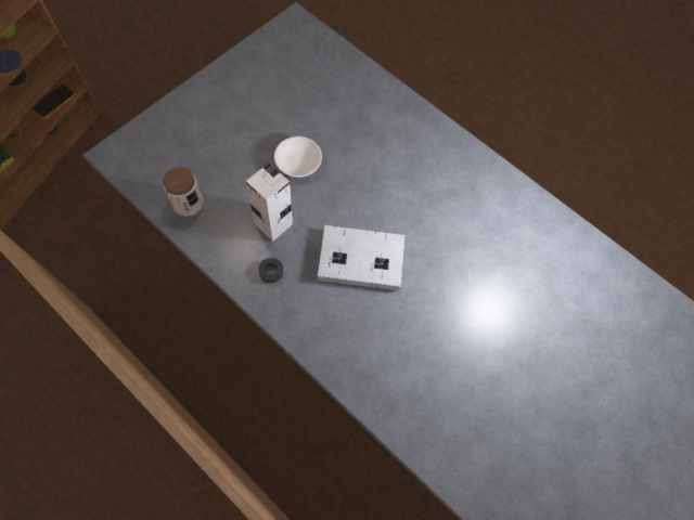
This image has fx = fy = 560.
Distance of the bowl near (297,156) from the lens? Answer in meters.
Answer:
roughly 1.56 m
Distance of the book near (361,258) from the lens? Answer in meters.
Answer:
roughly 1.42 m
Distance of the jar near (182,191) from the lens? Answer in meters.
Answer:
roughly 1.36 m
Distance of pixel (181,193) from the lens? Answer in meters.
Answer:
roughly 1.37 m
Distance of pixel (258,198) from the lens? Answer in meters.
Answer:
roughly 1.30 m
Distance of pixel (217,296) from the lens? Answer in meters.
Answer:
roughly 2.13 m
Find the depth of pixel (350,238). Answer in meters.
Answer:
roughly 1.44 m
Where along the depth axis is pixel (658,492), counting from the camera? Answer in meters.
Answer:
roughly 1.27 m
